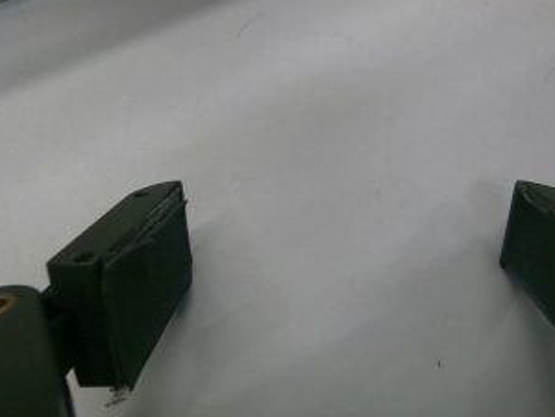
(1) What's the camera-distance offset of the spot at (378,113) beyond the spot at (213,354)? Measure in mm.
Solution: 26 millimetres
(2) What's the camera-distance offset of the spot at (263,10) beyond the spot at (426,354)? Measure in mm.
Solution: 56 millimetres
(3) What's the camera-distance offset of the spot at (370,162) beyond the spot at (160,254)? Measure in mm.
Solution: 35 millimetres
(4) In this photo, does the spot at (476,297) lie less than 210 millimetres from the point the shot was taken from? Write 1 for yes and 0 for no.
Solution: 1
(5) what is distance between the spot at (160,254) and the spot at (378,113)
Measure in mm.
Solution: 79 millimetres
